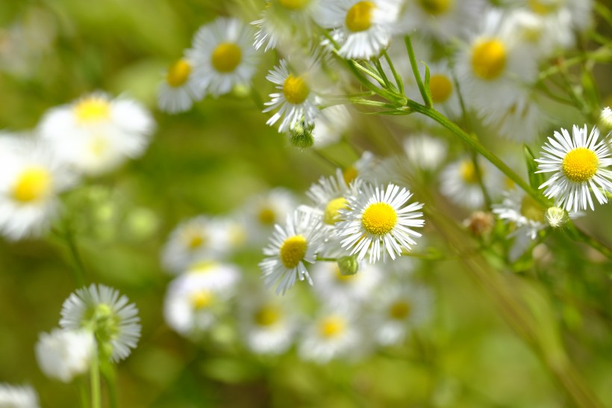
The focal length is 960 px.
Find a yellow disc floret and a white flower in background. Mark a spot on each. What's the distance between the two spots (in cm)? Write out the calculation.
Yellow disc floret: pixel (489, 59), depth: about 16.0 cm
White flower in background: pixel (97, 132), depth: about 18.9 cm
Gap across the image: about 7.2 cm
Depth gap = 18.9 - 16.0 = 2.9 cm
Total distance = sqrt(gap across the image^2 + depth gap^2) = sqrt(7.2^2 + 2.9^2) = 7.8 cm
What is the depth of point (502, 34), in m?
0.16
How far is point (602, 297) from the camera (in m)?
0.17
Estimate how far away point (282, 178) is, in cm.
23.2
